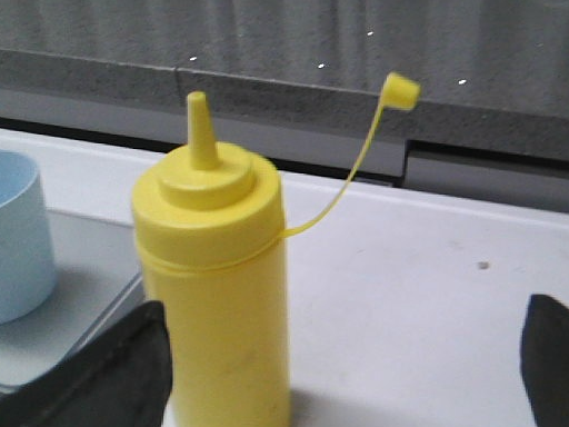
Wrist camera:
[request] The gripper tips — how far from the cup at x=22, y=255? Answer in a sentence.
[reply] The gap from the gripper tips to the cup at x=22, y=255 is around 10.4 inches.
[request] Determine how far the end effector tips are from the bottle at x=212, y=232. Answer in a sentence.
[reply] The separation between the fingertips and the bottle at x=212, y=232 measures 4.2 inches.
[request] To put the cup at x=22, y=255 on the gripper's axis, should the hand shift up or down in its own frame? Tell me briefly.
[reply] Go down.
